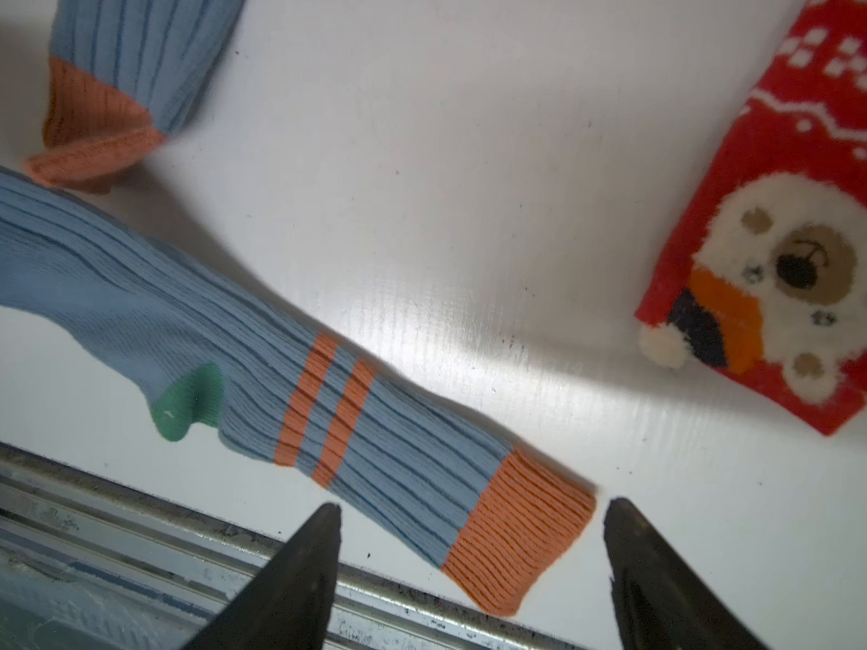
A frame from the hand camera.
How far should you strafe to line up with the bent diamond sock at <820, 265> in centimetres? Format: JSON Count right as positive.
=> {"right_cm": 10.2}
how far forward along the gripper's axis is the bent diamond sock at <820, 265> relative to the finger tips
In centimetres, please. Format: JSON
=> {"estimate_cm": 3.9}
